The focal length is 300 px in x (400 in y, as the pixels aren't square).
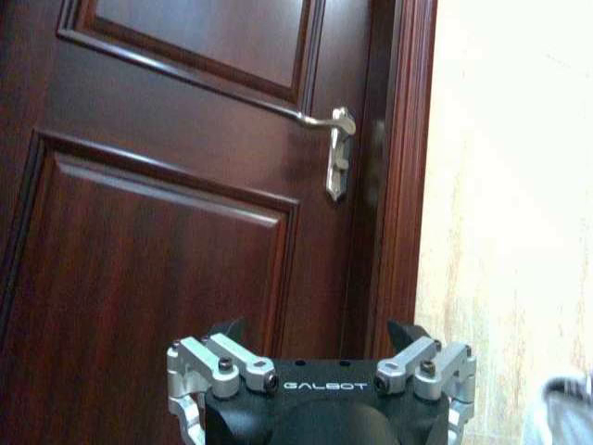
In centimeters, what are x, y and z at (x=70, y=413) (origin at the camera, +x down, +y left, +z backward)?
(21.8, 35.6, -45.8)

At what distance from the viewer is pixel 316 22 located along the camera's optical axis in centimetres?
61.5

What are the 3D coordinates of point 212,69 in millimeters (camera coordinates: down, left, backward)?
(-217, 164, -553)

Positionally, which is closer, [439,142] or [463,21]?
[439,142]

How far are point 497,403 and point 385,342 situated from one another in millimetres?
244

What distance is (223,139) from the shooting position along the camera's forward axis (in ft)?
1.798

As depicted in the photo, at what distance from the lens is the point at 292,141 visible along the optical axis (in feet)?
1.907

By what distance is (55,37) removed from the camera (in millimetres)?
490

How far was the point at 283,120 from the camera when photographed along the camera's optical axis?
58.0cm

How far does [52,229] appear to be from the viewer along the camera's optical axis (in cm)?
46.9

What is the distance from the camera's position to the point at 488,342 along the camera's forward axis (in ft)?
1.761

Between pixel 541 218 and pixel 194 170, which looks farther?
pixel 541 218

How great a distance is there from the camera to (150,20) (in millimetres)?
530

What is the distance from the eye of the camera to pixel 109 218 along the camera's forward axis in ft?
1.613

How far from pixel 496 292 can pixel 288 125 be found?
0.453 meters

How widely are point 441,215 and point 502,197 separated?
14.3cm

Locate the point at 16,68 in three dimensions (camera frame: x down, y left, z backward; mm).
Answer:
(-187, 451, -472)

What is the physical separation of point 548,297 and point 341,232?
0.413 meters

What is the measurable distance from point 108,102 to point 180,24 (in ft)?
0.536

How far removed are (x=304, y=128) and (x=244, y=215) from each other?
17.5cm

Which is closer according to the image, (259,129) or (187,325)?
(187,325)
